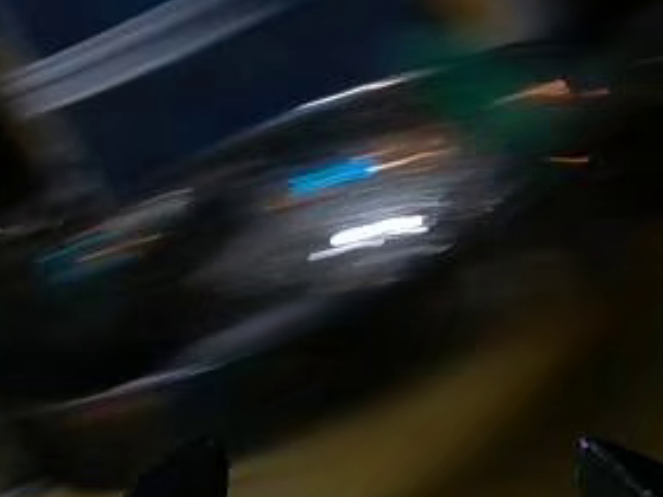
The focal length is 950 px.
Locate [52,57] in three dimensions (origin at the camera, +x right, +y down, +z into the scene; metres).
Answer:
(-0.143, -0.098, 0.496)

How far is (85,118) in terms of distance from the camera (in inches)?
19.69

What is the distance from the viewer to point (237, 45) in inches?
18.92

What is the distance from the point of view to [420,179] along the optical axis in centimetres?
21.3

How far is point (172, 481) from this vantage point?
9.1 cm

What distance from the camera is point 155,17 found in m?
0.48

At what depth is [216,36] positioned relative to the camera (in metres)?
0.48

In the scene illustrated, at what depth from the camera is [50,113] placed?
0.51 m

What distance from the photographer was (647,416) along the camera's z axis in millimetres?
180

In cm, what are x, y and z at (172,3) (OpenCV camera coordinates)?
(-7.8, -12.0, 47.8)

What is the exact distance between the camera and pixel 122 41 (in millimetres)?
485
